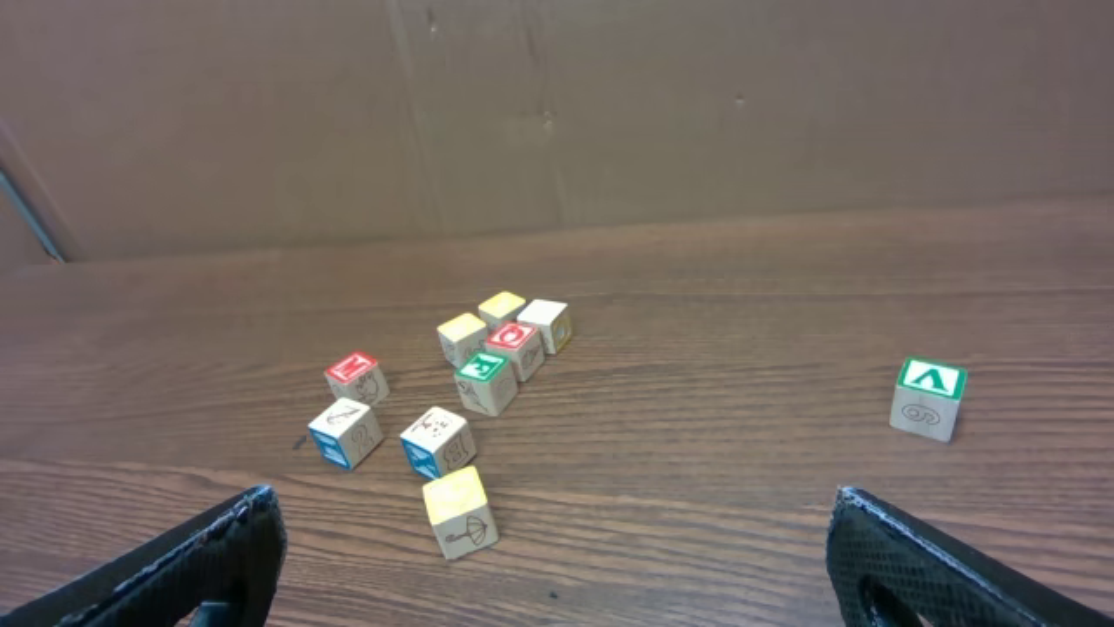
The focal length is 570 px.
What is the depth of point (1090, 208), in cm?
48.8
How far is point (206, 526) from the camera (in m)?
0.07
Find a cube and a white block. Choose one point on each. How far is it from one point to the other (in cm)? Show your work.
Cube: at (439, 444), depth ≈ 32.8 cm
White block: at (543, 314), depth ≈ 43.2 cm
Offset across the image ≈ 9.6 cm
Depth offset = 43.2 - 32.8 = 10.4 cm
Total distance = √(offset across the image² + depth offset²) = √(9.6² + 10.4²) = 14.2 cm
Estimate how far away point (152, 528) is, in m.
0.35
